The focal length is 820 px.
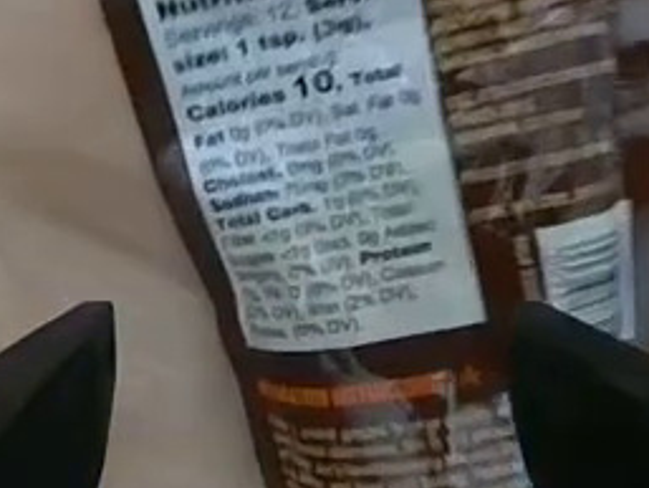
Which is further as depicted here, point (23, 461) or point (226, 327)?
point (226, 327)

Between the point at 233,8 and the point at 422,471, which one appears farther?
the point at 422,471

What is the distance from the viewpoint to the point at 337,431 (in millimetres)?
141

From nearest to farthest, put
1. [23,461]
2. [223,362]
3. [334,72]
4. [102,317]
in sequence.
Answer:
[23,461] < [102,317] < [334,72] < [223,362]

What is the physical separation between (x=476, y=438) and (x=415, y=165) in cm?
4.7

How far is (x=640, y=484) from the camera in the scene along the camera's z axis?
0.267 feet

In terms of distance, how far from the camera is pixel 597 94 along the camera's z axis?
0.131 metres

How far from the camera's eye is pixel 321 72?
0.123m

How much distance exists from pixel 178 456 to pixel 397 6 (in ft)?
0.300

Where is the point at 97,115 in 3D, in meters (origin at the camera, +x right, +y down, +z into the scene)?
(-0.035, -0.020, 0.123)

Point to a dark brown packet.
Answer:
[395, 168]

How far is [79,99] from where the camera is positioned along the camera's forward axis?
12.1 cm

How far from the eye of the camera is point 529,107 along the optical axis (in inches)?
5.08

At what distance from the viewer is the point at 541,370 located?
0.325 feet

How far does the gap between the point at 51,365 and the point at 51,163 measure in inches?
2.09

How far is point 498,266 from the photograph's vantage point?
136 mm

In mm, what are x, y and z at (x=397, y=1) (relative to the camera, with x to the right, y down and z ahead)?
(10, -36, 119)

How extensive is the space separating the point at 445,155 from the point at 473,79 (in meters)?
0.012
